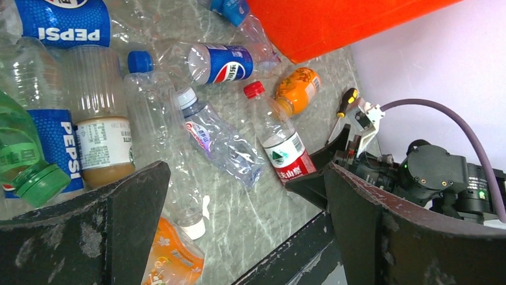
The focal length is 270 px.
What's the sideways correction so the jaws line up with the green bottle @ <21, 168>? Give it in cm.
Looks like 16.3cm left.
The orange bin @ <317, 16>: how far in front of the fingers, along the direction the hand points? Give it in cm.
Roughly 37.1cm ahead of the tips.
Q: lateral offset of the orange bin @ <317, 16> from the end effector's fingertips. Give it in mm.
106mm right, more or less.
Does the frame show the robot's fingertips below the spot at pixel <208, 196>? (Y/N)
N.
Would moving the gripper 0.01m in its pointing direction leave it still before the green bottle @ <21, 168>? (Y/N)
Y.
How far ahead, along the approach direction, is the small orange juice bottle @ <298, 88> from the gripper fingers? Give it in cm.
Around 29.8cm to go.
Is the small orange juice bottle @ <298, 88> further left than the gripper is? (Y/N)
N.
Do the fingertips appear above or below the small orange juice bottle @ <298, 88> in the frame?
In the frame, the fingertips are below the small orange juice bottle @ <298, 88>.
